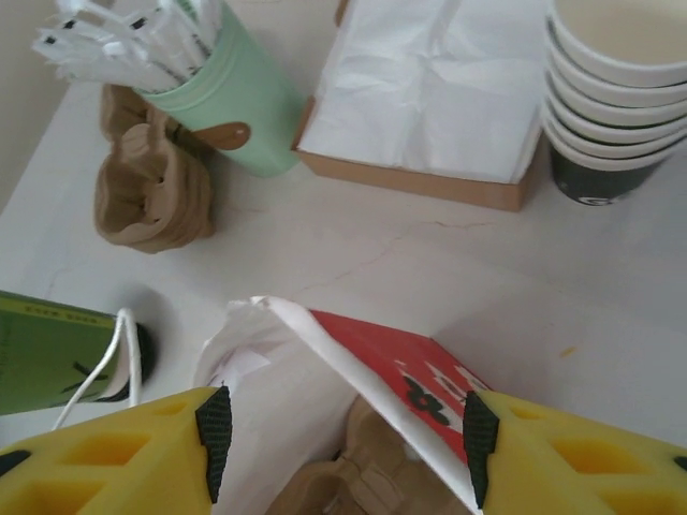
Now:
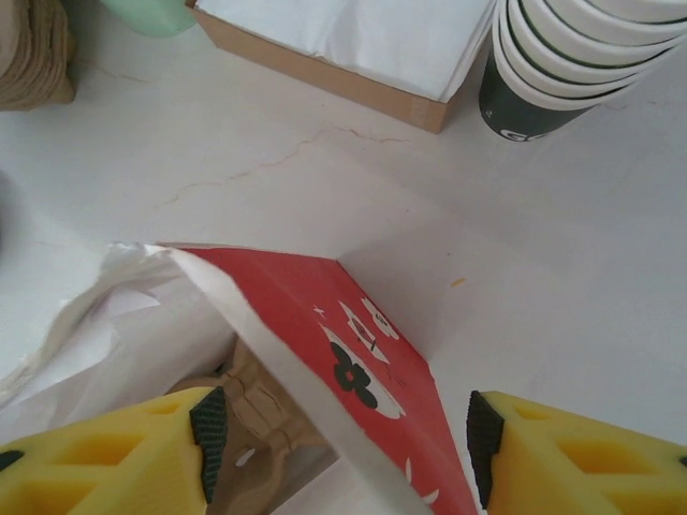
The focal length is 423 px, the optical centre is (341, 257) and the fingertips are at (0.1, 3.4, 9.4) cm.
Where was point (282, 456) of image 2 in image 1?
out of view
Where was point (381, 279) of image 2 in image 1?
[482, 355]
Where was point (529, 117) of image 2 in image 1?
[605, 182]
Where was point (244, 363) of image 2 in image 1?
[356, 443]
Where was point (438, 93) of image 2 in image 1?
[508, 177]
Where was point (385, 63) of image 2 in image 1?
[456, 162]
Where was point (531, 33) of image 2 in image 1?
[576, 116]
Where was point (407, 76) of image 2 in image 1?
[477, 168]
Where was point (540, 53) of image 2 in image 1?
[588, 128]
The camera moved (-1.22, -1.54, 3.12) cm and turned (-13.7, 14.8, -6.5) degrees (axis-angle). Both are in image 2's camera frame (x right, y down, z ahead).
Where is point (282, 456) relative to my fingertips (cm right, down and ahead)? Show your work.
In image 1: out of view, so can't triangulate
Depth by eye: about 29.7 cm
Right of the camera = (x - centre x) * depth / focal length = (282 - 341) * 29.7 / 423 = -4.1 cm
Down from the camera = (y - centre y) * depth / focal length = (456 - 257) * 29.7 / 423 = 14.0 cm
From the fingertips = (right, down, depth) - fingertips = (-4.1, 14.0, 29.7) - (0.1, 3.4, 9.4) = (-4.2, 10.6, 20.3) cm
Between the fingers? no
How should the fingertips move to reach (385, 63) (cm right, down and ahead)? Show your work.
In image 1: (456, 162)
Lens distortion: small
Without the rotation = (456, 162) rotated by (13.7, -14.8, 6.5) degrees = (365, 62)
Shift in x = 365 - 385 = -20 px
Pixels from centre = 365 - 341 = 24 px
Depth = (focal length * move right - pixels from centre * move ahead) / shift = (423 * (-1.22) - 24 * 3.12) / (-20) = (-516.06 - 74.88) / (-20) = -590.94 / (-20) = 29.5 cm
Right of the camera = (x - centre x) * depth / focal length = (385 - 341) * 29.5 / 423 = 3.1 cm
Down from the camera = (y - centre y) * depth / focal length = (63 - 257) * 29.5 / 423 = -13.5 cm
From the fingertips = (right, down, depth) - fingertips = (3.1, -13.5, 29.5) - (0.1, 3.4, 9.4) = (3.0, -16.9, 20.1) cm
Between the fingers? no
